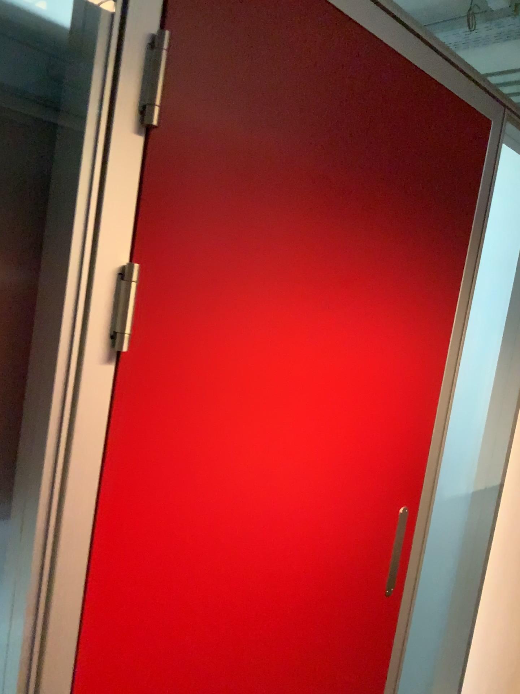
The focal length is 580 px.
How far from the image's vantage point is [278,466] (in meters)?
1.09

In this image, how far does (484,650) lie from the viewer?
6.80ft

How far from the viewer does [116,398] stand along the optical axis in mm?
817

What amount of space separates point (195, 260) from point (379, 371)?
57 centimetres

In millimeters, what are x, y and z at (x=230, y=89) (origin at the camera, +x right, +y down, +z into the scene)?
(-43, -370, 856)

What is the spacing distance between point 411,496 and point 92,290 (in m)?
1.01

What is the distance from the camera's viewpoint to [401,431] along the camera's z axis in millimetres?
1372

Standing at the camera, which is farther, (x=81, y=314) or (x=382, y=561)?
(x=382, y=561)

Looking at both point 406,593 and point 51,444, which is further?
point 406,593

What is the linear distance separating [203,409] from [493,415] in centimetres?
130

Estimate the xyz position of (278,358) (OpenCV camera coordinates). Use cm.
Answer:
(4, 3, 104)

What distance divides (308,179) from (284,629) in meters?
0.89

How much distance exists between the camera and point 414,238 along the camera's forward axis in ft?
4.17

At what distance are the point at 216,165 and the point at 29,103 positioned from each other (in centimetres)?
27

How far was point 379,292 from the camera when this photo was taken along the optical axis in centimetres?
122

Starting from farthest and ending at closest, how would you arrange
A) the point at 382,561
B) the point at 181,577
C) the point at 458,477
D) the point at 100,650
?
the point at 458,477 → the point at 382,561 → the point at 181,577 → the point at 100,650

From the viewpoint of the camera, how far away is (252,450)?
1.03 metres

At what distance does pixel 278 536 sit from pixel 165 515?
0.30 metres

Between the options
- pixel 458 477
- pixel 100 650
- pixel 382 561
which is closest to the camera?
pixel 100 650

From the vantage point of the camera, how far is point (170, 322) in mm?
860

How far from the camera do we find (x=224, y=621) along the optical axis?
106 centimetres

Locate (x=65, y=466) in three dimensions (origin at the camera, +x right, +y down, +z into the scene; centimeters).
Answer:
(-26, 17, 78)
